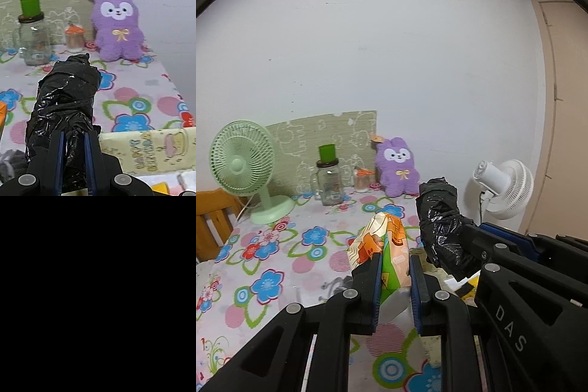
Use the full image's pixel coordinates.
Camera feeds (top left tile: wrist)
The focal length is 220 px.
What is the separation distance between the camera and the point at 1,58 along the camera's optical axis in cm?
63.8

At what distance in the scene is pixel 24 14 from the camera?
51.1cm

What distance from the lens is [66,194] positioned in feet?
0.627

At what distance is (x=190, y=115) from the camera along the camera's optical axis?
0.413 meters

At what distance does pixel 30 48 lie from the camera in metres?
0.554

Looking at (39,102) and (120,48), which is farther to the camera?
(120,48)

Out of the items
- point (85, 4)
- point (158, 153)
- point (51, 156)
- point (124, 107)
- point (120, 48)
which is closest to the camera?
point (51, 156)

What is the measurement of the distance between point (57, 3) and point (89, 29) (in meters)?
0.136

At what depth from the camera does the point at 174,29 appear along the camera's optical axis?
0.709 m

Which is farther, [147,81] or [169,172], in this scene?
[147,81]

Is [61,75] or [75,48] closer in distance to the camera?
[61,75]

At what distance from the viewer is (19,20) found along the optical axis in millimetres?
514

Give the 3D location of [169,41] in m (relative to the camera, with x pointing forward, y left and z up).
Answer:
(0.735, -0.259, 0.195)

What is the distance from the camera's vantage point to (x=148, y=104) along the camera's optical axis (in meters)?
0.444

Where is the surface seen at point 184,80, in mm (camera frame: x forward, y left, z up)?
(842, -355, 66)

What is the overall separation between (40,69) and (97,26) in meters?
0.197

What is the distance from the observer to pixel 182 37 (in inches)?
28.70

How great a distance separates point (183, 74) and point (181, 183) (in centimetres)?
62.4

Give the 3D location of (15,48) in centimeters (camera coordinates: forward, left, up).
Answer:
(69.2, 27.7, 16.7)

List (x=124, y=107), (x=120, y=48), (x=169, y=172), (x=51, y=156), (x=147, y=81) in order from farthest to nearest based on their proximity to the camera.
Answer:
(x=120, y=48)
(x=147, y=81)
(x=124, y=107)
(x=169, y=172)
(x=51, y=156)

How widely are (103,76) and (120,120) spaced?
0.521 feet

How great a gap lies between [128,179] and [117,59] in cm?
53.3

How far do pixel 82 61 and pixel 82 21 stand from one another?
0.546 meters
